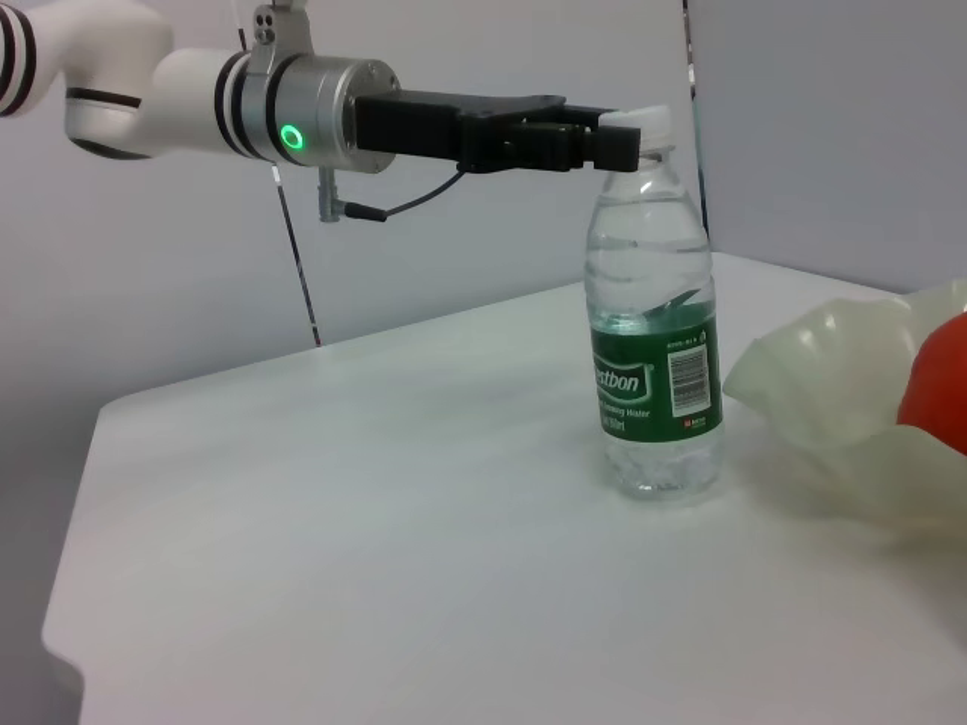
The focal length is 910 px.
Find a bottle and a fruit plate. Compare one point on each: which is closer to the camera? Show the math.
Bottle: pixel (650, 283), depth ≈ 40.0 cm
Fruit plate: pixel (827, 376), depth ≈ 48.5 cm
Depths: 40.0 < 48.5
Closer: bottle
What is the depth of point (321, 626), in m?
0.397
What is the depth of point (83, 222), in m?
0.766
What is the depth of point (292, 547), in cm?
47.1
